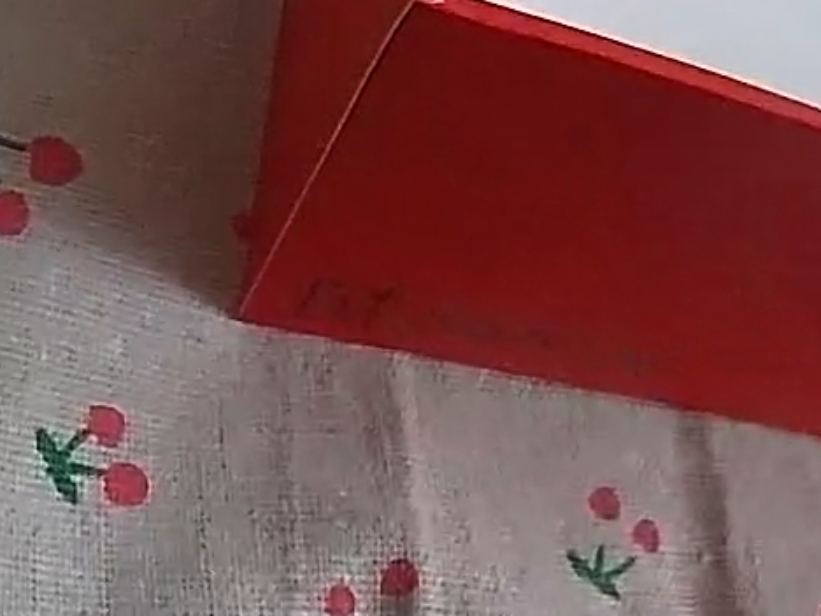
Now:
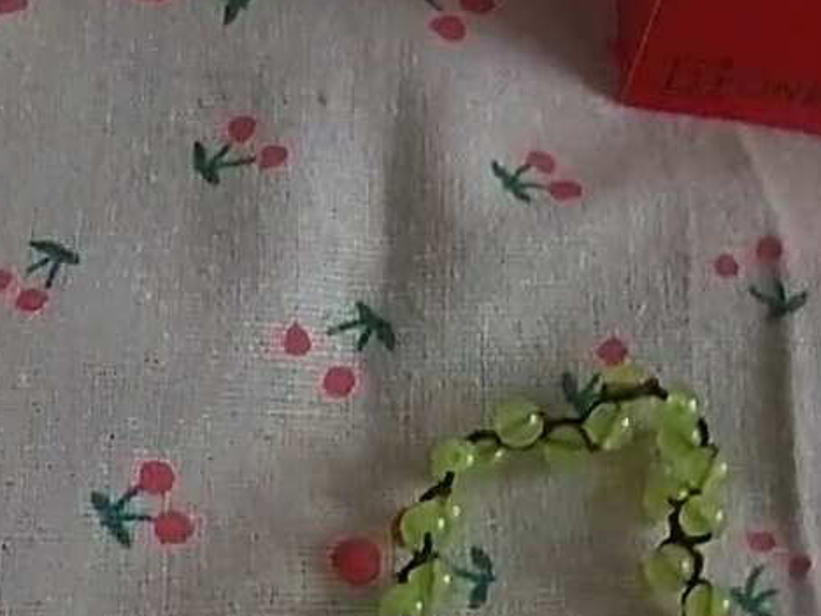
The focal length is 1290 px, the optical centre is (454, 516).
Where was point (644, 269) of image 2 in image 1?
[231, 601]
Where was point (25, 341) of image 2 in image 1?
out of view
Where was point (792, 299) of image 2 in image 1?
out of view
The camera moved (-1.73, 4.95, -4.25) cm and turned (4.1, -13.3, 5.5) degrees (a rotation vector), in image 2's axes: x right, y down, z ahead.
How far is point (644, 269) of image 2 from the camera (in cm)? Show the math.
In image 1: (231, 601)
Lens distortion: small
Corrected for the turn = (231, 601) rotated by (-4.1, 13.3, -5.5) degrees = (545, 700)
Disparity in y = 700 - 269 = 431 px
Pixels from centre = 700 - 516 = 184 px
Depth = (focal length * move down - pixels from centre * move ahead) / disparity = (1290 * 4.95 - 184 * (-4.25)) / 431 = (6385.5 - (-782)) / 431 = 7167.5 / 431 = 16.6 cm
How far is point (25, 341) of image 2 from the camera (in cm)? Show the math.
In image 1: out of view, so can't triangulate
Depth ~ 15.1 cm
